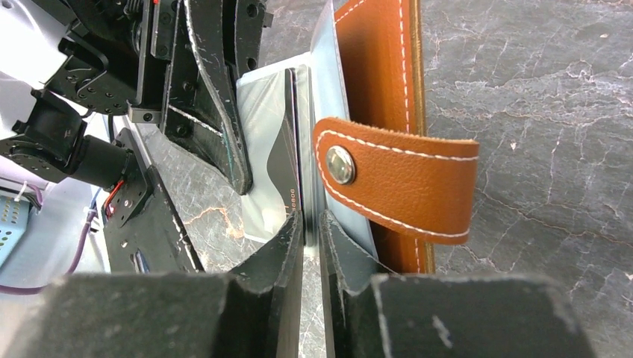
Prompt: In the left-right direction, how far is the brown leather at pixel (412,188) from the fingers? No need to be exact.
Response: Roughly 22mm right for the brown leather at pixel (412,188).

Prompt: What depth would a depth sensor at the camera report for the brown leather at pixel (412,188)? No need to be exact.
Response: I'd say 66mm.

